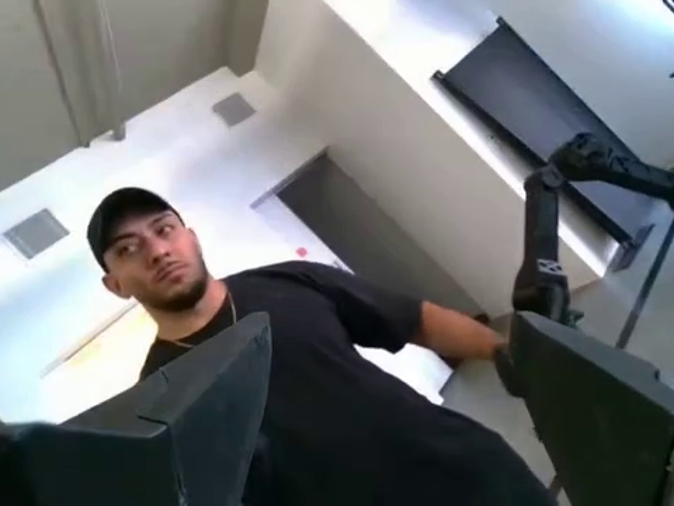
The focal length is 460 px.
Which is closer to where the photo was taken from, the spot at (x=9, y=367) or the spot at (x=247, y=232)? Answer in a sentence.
The spot at (x=9, y=367) sits closer.
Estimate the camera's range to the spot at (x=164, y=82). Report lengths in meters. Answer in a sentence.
I'd say 3.42 m.
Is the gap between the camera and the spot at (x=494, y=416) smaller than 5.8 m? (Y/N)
Y.
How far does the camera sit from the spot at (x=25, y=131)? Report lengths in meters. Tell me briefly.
2.83 m from the camera.
